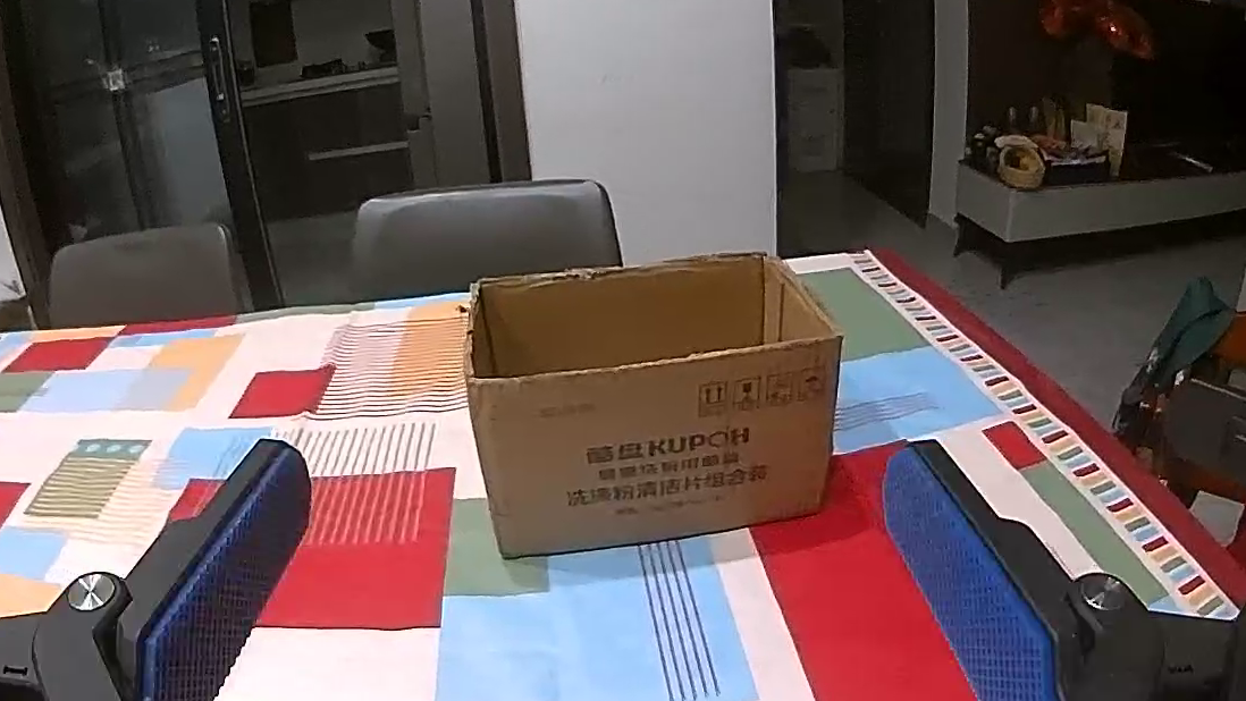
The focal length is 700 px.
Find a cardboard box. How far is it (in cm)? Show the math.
Pixel: (651, 399)
Edges: (472, 421), (836, 383)
Span in the image = sqrt((836 - 472)**2 + (421 - 383)**2) = 366 px
Actual span ~ 22.7 cm
Distance from the camera = focal length * actual span / span in the image = 700 * 22.7 / 366 = 43.4 cm
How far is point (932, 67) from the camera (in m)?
2.698
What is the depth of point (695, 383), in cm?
40.7
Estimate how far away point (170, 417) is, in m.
0.634
